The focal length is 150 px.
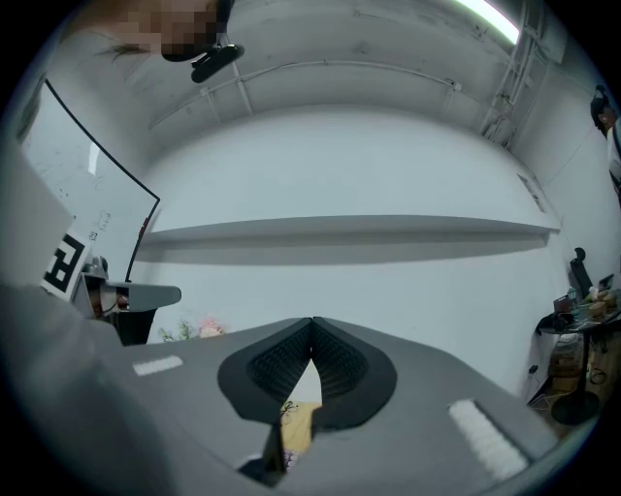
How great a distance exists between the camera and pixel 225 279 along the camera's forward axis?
647 mm

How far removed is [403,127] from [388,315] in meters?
1.38

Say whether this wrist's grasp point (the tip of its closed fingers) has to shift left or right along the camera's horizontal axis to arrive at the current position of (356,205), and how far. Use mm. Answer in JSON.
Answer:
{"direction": "right", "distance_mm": 181}

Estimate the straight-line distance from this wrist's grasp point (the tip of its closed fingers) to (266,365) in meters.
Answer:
0.05

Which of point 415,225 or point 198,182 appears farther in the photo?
point 198,182

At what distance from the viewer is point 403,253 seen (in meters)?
0.63

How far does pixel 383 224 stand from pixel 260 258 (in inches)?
23.02

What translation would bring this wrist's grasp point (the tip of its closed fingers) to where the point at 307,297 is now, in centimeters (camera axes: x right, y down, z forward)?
(-1.8, 16.8, 48.0)

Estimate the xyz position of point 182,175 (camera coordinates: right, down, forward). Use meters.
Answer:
(-1.016, -0.541, 0.855)

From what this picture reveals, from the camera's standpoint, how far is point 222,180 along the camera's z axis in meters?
0.73

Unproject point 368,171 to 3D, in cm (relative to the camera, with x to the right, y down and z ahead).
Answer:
(27.0, -35.8, 64.9)

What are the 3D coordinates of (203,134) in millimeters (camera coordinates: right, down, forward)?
(-1328, -1343, 1265)

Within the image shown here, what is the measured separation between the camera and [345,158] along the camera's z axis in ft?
2.33

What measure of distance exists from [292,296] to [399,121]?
1602mm

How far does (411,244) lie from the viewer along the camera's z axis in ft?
2.09

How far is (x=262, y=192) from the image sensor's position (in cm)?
64.4

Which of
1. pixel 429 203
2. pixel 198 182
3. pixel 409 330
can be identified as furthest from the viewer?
pixel 198 182

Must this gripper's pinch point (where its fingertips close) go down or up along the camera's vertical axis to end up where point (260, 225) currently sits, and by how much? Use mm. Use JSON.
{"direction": "up", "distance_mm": 139}

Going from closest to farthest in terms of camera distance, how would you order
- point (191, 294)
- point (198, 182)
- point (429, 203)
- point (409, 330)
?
point (409, 330) < point (429, 203) < point (191, 294) < point (198, 182)

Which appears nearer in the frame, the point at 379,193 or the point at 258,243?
the point at 379,193

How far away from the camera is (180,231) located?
2.105ft

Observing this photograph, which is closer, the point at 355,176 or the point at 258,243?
the point at 355,176

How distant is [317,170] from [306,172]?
0.197 ft

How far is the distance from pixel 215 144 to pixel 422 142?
1.68 m

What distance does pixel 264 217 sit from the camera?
1.887 ft

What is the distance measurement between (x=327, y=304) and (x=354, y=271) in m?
0.18

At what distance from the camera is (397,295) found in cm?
55.1
